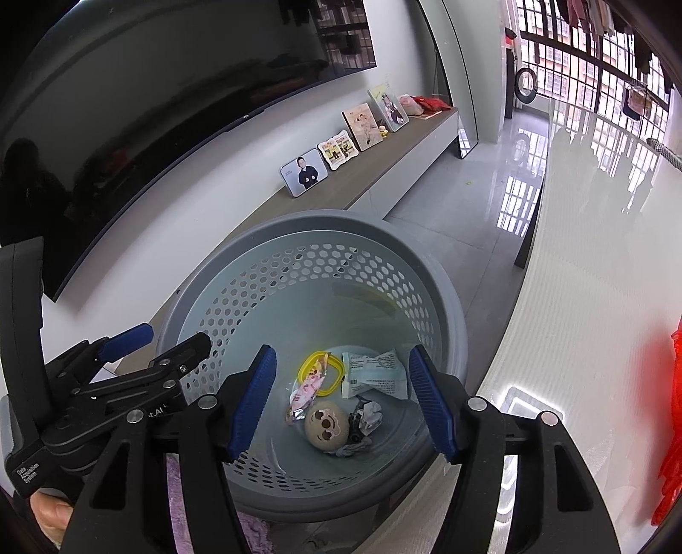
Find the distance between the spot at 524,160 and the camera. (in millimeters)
1468

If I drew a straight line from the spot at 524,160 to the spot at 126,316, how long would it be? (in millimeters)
2501

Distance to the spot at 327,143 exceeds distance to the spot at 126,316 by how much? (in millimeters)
271

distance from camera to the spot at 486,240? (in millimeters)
1093

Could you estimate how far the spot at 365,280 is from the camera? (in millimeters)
291

